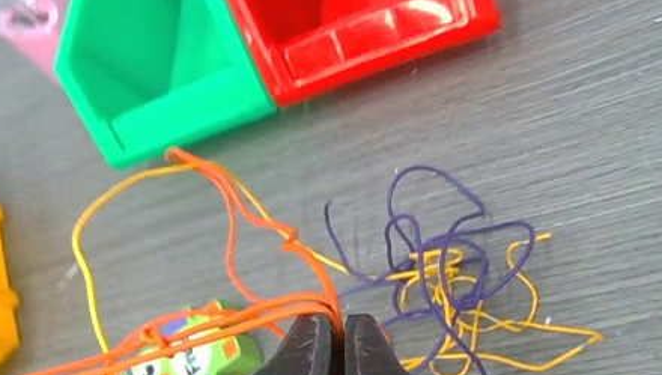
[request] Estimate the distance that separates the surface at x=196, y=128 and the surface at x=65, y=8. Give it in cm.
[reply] 15.4
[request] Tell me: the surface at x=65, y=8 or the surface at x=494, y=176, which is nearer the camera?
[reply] surface at x=494, y=176
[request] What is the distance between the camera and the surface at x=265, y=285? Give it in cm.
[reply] 33.2
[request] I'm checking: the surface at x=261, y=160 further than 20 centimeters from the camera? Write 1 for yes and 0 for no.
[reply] 1
